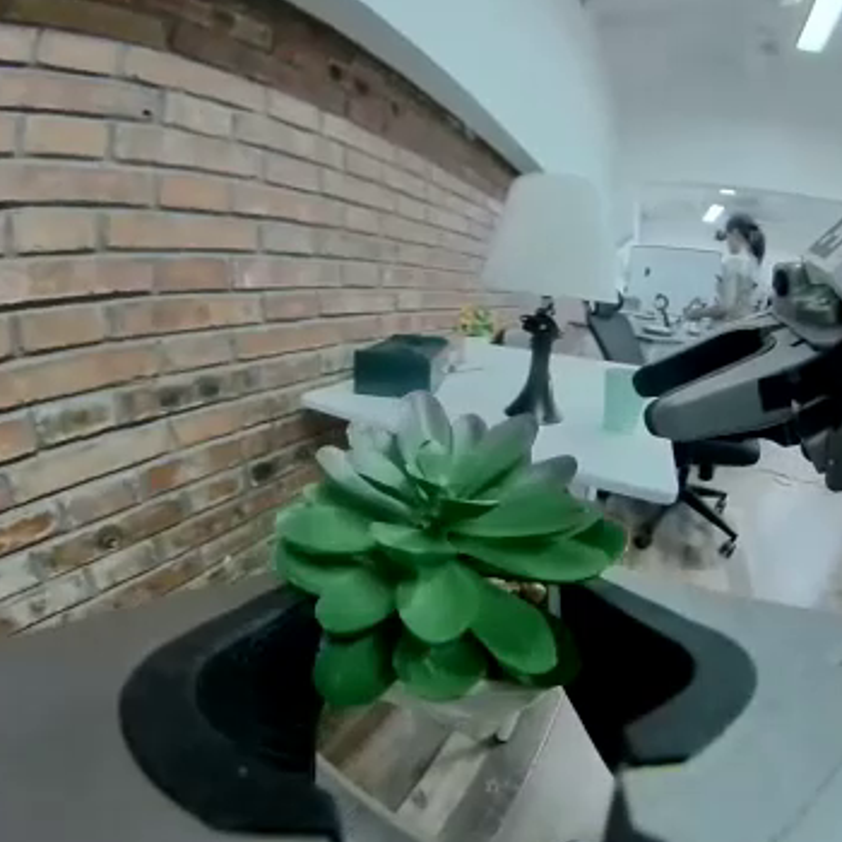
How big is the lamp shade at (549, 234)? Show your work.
Physical size: about 15.3 cm
Opposite edges: (496, 231), (607, 239)
Apparent size = sqrt((607 - 496)^2 + (239 - 231)^2) = 111 px
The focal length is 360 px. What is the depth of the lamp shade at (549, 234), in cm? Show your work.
Depth = focal length * physical size / apparent size = 360 * 15.3 / 111 = 49.6 cm
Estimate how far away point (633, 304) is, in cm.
388.7
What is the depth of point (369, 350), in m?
0.646
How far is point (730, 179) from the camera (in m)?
2.495
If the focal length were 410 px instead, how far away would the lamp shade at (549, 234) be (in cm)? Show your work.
Depth = focal length * physical size / apparent size = 410 * 15.3 / 111 = 56.5 cm
